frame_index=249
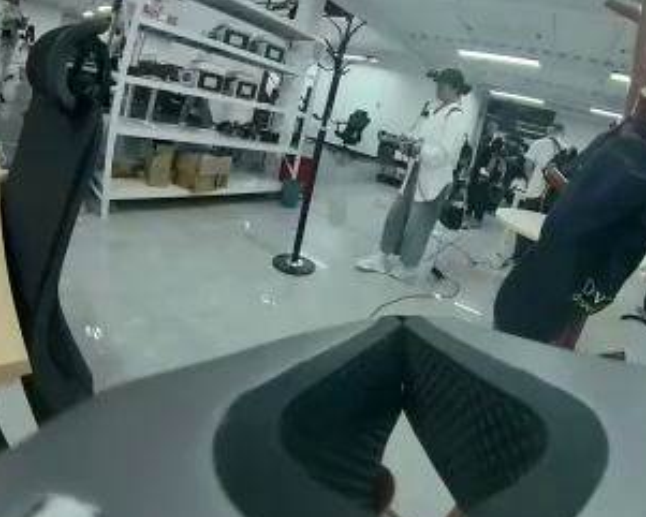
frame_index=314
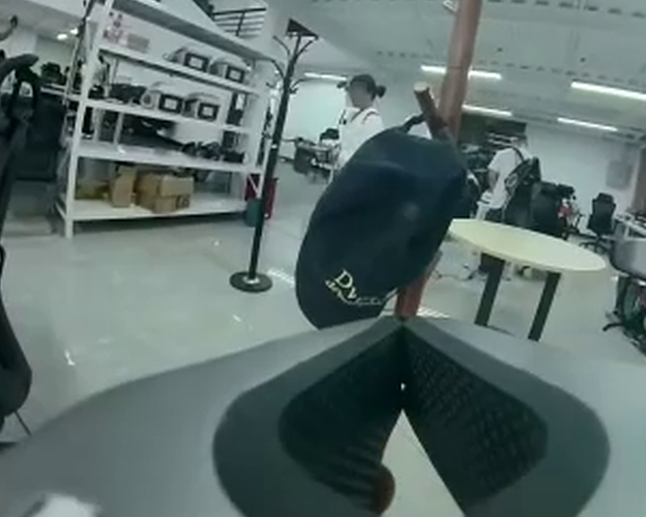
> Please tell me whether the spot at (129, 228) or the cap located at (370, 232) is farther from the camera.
The spot at (129, 228).
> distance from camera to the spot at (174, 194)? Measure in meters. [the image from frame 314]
2.87 metres.
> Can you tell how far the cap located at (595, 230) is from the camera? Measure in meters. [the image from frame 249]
0.24 metres.
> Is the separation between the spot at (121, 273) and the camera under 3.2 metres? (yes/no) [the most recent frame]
Yes.
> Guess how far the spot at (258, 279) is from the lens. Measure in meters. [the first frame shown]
2.14 metres.
